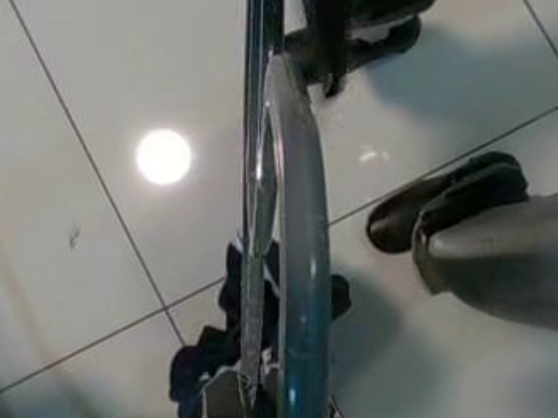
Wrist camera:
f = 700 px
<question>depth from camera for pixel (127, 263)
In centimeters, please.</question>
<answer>approximately 87.2 centimeters</answer>
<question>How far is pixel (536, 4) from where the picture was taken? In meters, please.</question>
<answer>approximately 0.816 meters</answer>
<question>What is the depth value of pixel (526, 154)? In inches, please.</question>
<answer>approximately 31.9 inches</answer>
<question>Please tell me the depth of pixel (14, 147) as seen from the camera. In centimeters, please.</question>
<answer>approximately 87.7 centimeters</answer>
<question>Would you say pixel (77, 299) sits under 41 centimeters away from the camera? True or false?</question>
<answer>false</answer>
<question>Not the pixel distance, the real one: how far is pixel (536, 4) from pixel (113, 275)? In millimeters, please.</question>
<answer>approximately 591 millimeters</answer>
